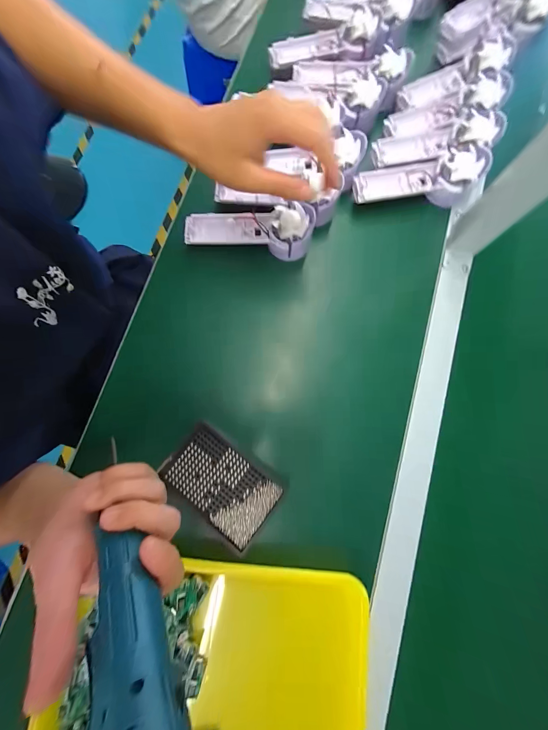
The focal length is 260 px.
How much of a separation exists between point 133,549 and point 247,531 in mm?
160

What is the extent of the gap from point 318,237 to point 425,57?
1.281 feet

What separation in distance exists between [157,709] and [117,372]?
475 millimetres

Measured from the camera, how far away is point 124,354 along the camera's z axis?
50.6 centimetres

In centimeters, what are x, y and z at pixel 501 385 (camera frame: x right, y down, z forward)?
(38.9, 3.4, 44.9)

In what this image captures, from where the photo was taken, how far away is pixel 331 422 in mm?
519

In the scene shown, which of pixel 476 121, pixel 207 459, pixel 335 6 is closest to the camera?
pixel 207 459

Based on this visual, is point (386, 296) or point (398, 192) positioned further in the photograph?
point (386, 296)

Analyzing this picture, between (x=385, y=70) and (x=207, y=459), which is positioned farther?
(x=385, y=70)

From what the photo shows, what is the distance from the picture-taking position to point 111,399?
1.616 ft

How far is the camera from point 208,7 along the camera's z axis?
0.67 metres

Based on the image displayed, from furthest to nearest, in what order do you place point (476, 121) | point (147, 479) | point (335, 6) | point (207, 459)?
point (335, 6) > point (476, 121) > point (207, 459) > point (147, 479)

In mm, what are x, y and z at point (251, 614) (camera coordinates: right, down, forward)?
(-44, 476, 500)

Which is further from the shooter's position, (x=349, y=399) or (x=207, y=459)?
(x=349, y=399)

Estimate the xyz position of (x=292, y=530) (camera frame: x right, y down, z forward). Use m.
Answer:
(0.027, 0.242, 0.384)

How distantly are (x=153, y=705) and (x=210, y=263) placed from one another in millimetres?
516

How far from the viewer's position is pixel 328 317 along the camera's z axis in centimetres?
54.4

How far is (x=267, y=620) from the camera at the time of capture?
48.1cm

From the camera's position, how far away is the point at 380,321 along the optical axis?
0.52 metres

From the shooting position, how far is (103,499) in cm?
19.2

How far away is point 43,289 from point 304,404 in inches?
17.15

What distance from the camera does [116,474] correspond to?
0.690 feet

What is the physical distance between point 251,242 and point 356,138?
7.85 inches
